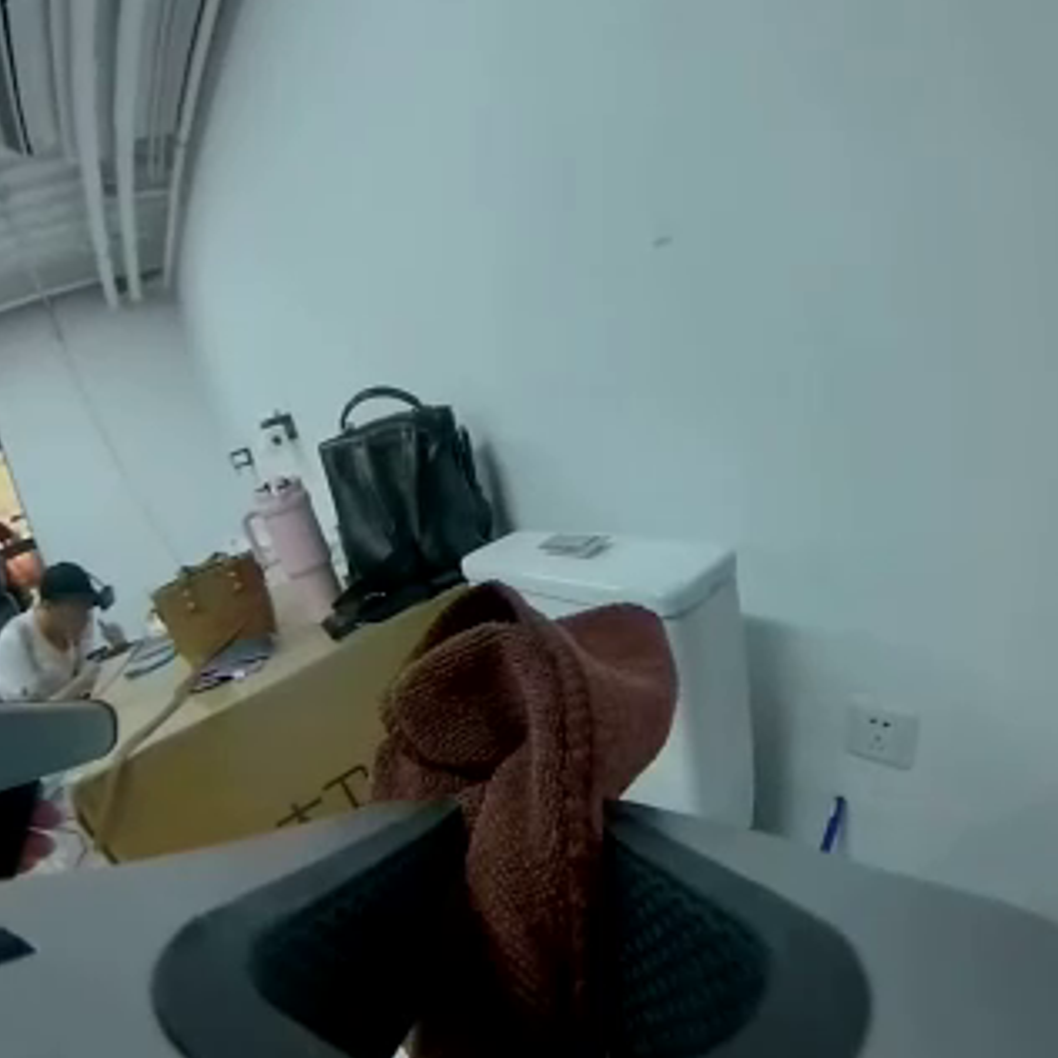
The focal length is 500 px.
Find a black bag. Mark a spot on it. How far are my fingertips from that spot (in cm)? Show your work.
Where the fingertips would meet: pixel (491, 782), depth ≈ 10.7 cm
Black bag: pixel (406, 493), depth ≈ 81.0 cm
Forward = object depth − fingertip depth = 81.0 − 10.7 = 70.3 cm
Right of the fingertips ≈ -18.3 cm
Down from the fingertips ≈ -13.7 cm
Straight-line distance = √(forward² + right² + down²) = √(70.3² + (-18.3)² + (-13.7)²) = 73.9 cm
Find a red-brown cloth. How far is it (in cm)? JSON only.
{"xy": [527, 721], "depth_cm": 10.2}
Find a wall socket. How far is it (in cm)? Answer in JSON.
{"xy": [882, 738], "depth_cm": 52.0}
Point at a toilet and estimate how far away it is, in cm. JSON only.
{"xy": [564, 570], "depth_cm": 54.7}
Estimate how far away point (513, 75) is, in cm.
55.1
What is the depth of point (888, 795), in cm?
53.2
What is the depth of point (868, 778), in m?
0.549
